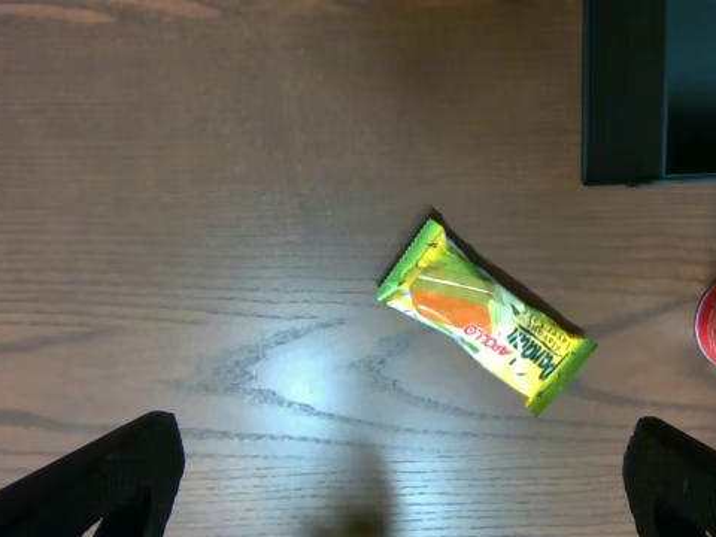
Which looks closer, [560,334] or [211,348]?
[560,334]

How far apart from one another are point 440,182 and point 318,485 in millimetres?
212

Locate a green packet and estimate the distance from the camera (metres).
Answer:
(487, 316), 0.277 metres

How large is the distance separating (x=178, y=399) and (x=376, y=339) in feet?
0.435

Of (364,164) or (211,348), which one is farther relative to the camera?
(211,348)

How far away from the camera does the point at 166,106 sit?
29.3 cm

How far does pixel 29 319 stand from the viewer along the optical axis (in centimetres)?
31.7

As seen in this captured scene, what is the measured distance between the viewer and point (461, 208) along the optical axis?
0.290 meters

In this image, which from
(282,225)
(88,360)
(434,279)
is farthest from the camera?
(88,360)

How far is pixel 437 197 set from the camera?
11.43 inches

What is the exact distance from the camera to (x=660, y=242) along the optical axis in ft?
0.936

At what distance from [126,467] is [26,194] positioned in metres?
0.287

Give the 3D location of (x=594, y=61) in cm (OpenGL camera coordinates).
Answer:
(13.5, 11.8, -26.4)

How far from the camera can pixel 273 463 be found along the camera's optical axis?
0.322 metres

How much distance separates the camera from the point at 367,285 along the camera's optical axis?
11.84 inches

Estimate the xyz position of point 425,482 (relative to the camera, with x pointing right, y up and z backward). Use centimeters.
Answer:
(4.5, -14.2, -31.8)

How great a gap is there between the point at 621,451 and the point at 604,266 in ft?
0.414

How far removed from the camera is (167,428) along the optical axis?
3.73 inches
